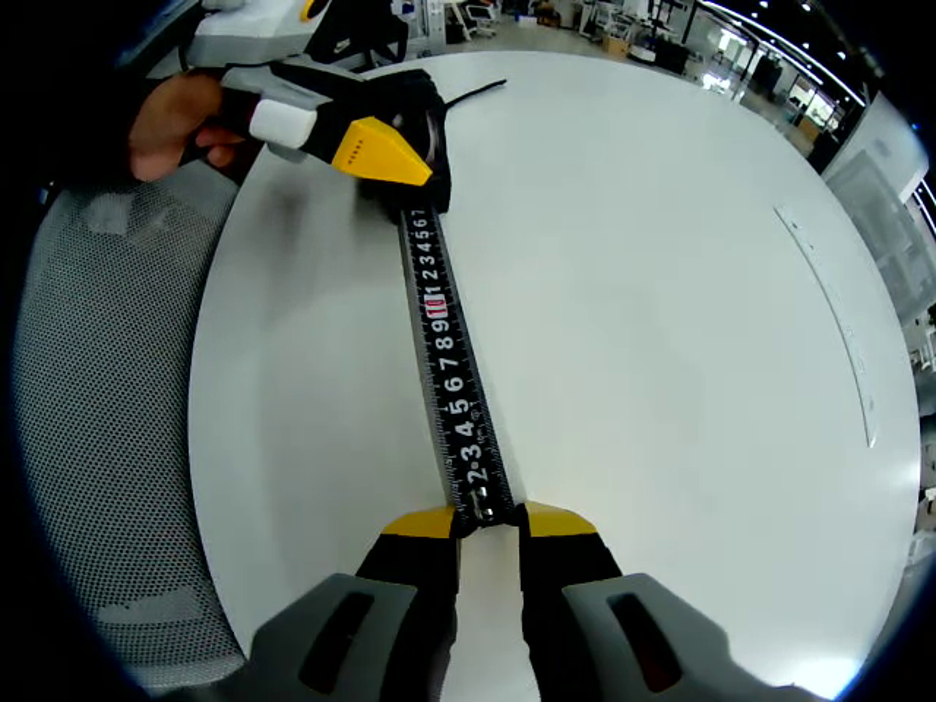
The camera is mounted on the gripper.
Operator: Where along the depth axis is the black tape measure at (459, 416), counting from the camera?
Robot: Roughly 13 centimetres
Operator: I need the width of the black tape measure at (459, 416).
Robot: Roughly 2 centimetres
